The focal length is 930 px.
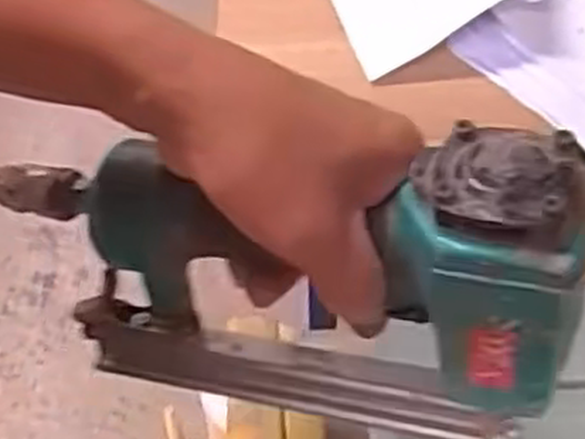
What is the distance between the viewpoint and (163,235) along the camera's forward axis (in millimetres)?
384

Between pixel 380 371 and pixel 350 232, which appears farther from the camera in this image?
pixel 380 371

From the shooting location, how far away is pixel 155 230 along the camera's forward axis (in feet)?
1.256

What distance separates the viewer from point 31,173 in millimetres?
415

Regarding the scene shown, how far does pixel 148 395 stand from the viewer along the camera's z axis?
137.2cm

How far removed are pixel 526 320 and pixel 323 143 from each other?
9.4cm

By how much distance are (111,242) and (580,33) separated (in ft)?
1.887

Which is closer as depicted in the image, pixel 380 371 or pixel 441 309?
pixel 441 309

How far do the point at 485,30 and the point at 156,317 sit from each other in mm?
477

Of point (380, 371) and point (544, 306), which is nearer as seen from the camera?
point (544, 306)

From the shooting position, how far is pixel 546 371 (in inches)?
13.72

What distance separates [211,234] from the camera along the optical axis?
379 millimetres

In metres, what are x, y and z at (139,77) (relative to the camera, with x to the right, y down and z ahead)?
(-0.052, -0.049, 0.317)

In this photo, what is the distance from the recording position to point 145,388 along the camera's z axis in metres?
1.392

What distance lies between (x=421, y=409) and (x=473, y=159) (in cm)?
13.7

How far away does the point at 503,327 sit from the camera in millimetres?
338

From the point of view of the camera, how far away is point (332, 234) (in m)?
0.334

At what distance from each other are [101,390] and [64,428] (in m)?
0.071

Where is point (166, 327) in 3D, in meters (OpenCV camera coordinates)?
(-0.059, 0.050, 0.452)

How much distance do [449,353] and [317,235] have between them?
0.075 m

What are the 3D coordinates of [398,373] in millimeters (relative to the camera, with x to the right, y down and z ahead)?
(47, 67, 419)
